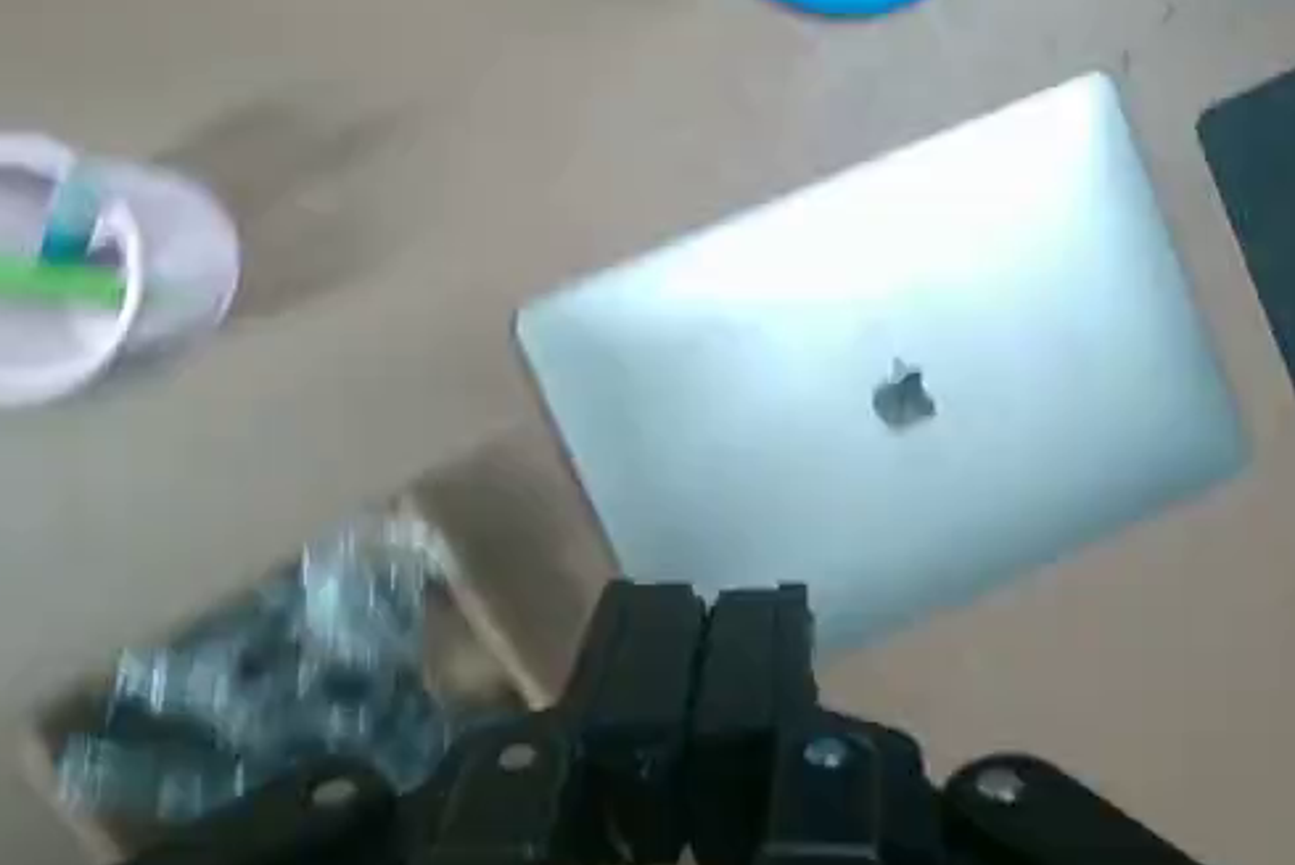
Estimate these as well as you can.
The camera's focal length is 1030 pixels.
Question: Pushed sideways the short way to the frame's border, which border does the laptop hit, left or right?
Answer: Right.

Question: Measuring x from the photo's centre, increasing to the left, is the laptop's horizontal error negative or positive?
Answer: Negative.

